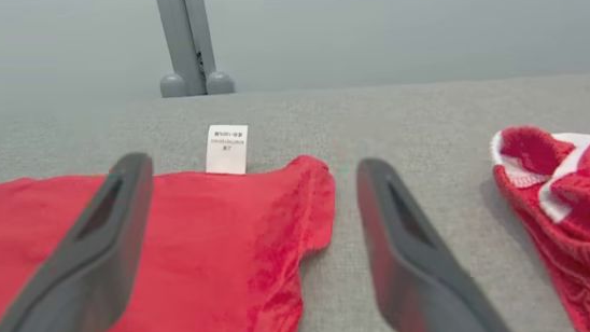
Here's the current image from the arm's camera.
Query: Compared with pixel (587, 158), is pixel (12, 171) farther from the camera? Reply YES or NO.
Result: YES.
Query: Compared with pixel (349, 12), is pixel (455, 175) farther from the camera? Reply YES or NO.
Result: NO.
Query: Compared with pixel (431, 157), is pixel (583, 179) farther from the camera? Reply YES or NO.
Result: NO.
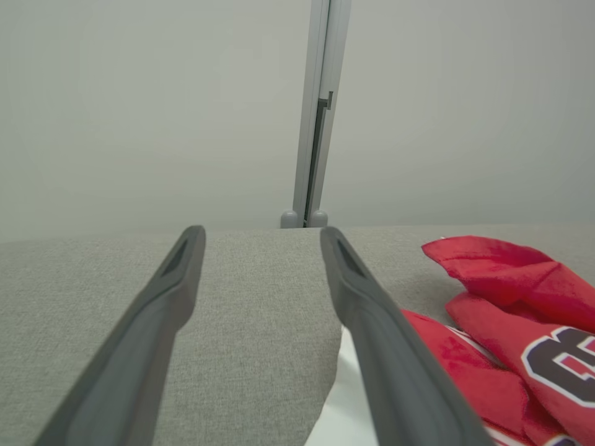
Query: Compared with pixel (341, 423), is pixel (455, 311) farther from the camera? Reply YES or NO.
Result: YES.
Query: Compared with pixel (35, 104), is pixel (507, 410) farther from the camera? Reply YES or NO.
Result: NO.
